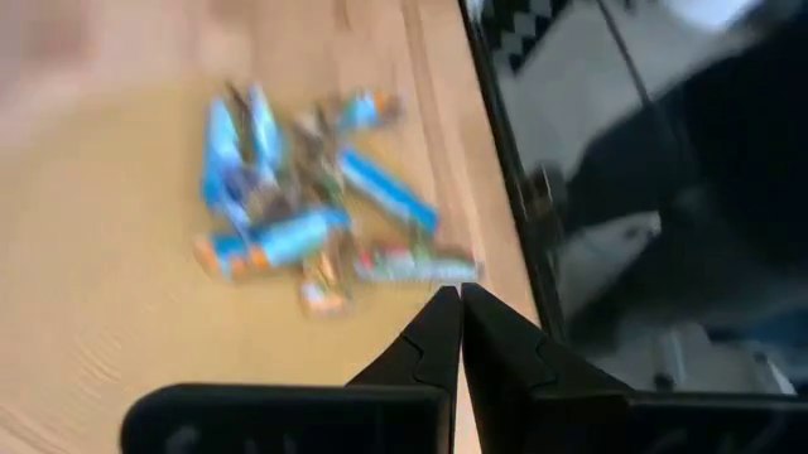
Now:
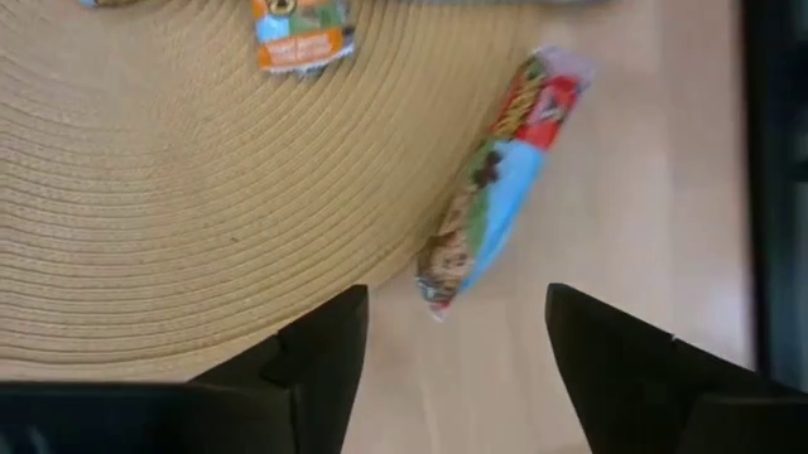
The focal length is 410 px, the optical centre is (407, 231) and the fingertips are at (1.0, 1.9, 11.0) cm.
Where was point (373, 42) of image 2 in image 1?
[361, 299]
